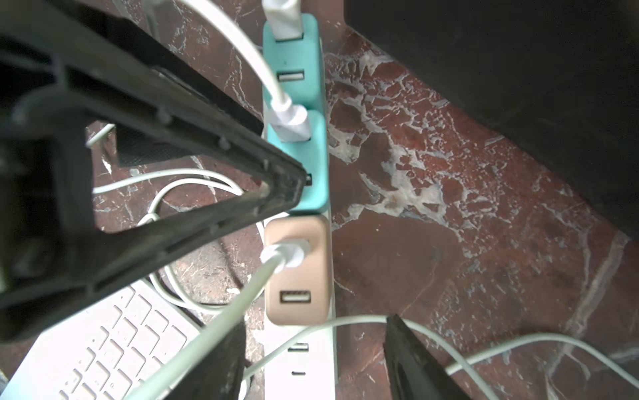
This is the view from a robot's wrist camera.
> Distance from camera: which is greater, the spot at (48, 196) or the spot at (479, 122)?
Seen from the camera, of the spot at (48, 196) and the spot at (479, 122) the further one is the spot at (479, 122).
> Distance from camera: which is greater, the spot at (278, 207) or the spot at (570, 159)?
Seen from the camera, of the spot at (278, 207) and the spot at (570, 159) the further one is the spot at (570, 159).
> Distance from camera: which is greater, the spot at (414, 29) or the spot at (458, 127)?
Seen from the camera, of the spot at (414, 29) and the spot at (458, 127) the further one is the spot at (458, 127).
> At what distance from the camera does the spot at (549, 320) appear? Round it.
The camera is separated from the spot at (549, 320) by 14 centimeters.
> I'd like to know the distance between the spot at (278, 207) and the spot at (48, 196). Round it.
distance from the spot at (278, 207) to the spot at (48, 196) is roughly 6 centimeters
